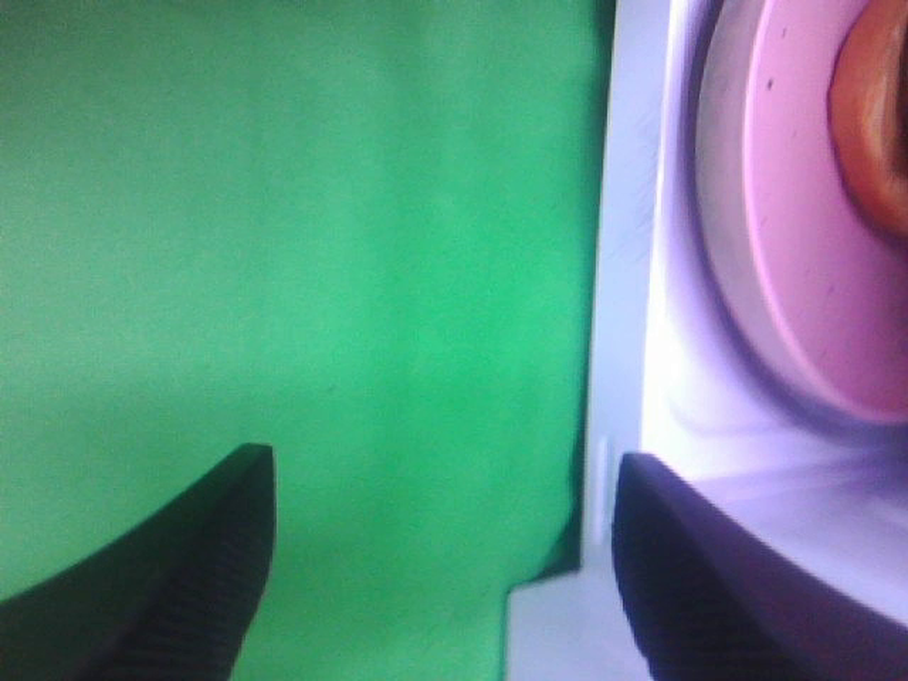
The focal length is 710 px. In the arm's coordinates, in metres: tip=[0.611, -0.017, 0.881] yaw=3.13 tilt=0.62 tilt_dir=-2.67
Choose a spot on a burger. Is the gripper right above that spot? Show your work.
Burger: pixel (883, 126)
Where the gripper would land: (242, 387)
Offset right in the image ≈ 0.209 m
Offset up in the image ≈ 0.087 m
Image right, in the arm's axes = (cos(yaw), sin(yaw)) = (cos(3.13), sin(3.13)) = (-1.000, 0.012)
Image up, in the arm's axes = (-sin(yaw), cos(yaw)) = (-0.012, -1.000)
Move = offset right × image right + offset up × image up = 0.209 × (-1.000, 0.012) + 0.087 × (-0.012, -1.000) = (-0.210, -0.084) m
New position = tip + move = (0.611, -0.017) + (-0.210, -0.084) = (0.401, -0.101) m
Distance to move = √((-0.210)² + (-0.084)²) = 0.226 m
Lined up (within 0.02 m)? 0.226 ≥ 0.02, so no
